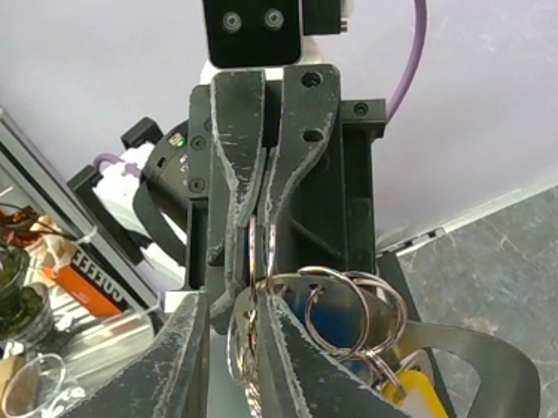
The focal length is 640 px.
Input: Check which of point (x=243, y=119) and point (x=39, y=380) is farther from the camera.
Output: Point (x=39, y=380).
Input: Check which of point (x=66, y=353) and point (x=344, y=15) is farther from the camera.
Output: Point (x=66, y=353).
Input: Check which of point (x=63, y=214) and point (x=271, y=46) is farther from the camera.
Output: Point (x=63, y=214).
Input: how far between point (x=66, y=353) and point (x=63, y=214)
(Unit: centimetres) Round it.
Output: Roughly 27 centimetres.
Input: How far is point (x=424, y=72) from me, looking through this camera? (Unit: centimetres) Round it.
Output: Roughly 71 centimetres.
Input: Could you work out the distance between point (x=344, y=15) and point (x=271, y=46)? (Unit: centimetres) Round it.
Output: Roughly 4 centimetres.
